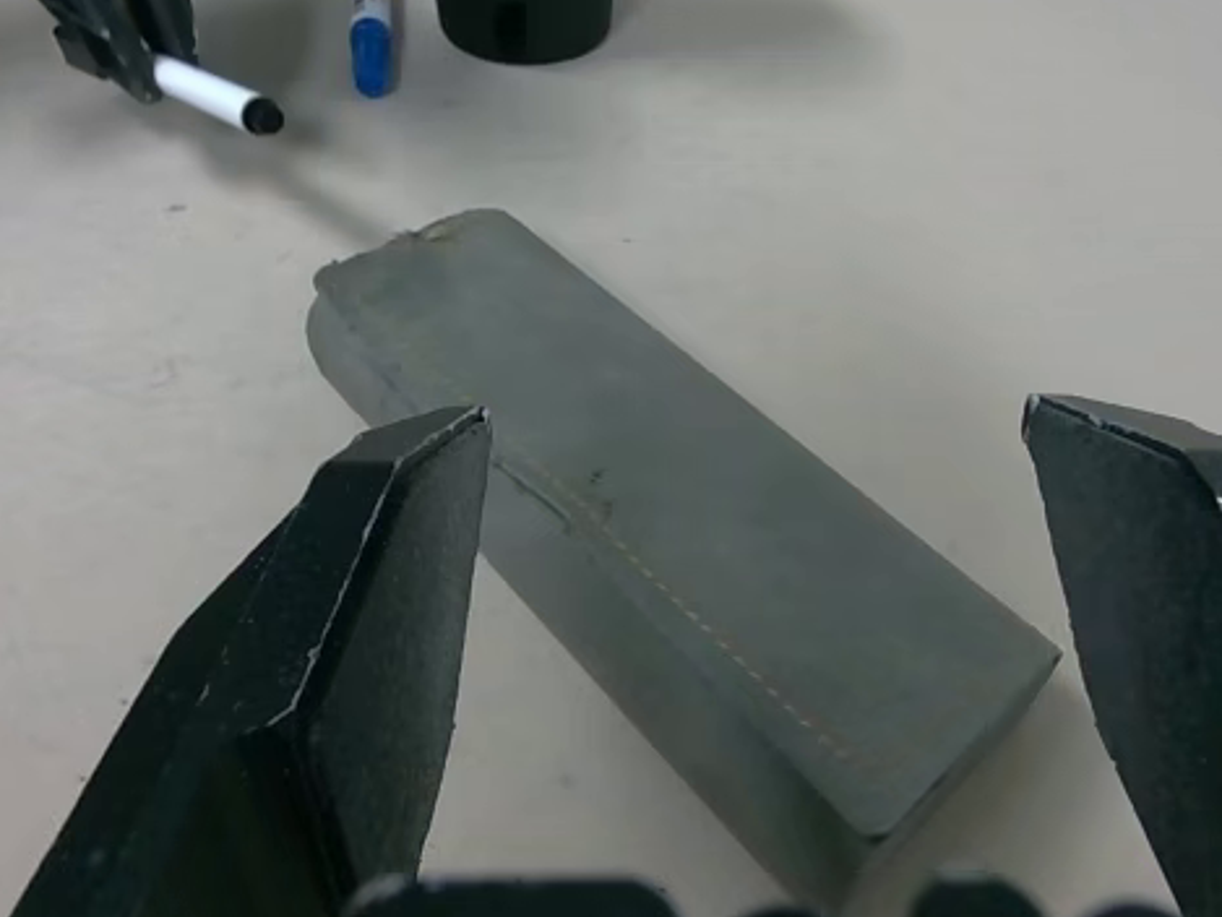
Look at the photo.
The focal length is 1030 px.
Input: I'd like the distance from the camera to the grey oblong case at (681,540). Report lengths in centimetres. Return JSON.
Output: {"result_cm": 17.0}
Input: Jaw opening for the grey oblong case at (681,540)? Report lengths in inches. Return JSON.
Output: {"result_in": 2.2}
